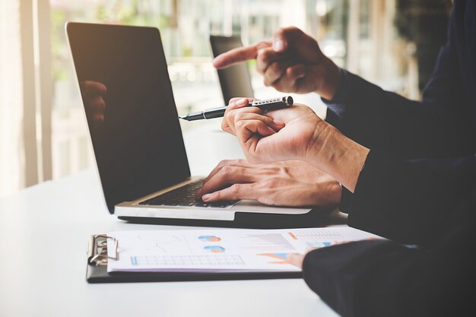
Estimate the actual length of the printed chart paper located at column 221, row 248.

The overall length of the printed chart paper located at column 221, row 248 works out to 10.4 inches.

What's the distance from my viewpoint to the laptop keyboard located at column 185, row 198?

The depth of the laptop keyboard located at column 185, row 198 is 41.4 inches.

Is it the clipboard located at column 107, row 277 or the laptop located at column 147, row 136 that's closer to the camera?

Between the clipboard located at column 107, row 277 and the laptop located at column 147, row 136, the lens is nearest to the clipboard.

